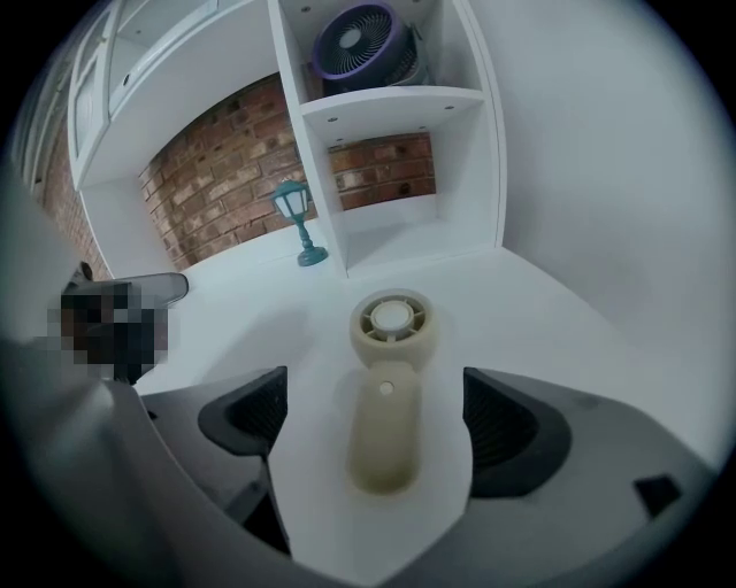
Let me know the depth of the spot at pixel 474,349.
It's about 152 millimeters away.
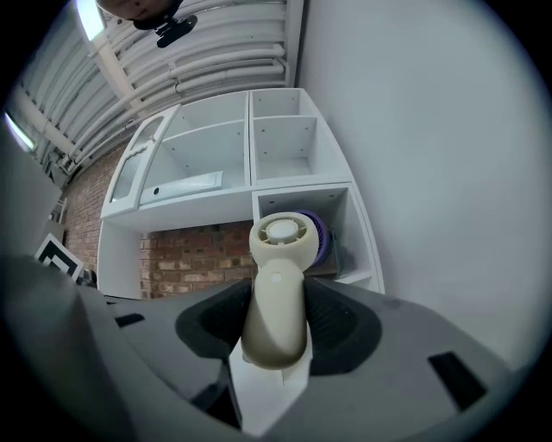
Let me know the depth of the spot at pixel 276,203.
It's about 386 millimeters away.
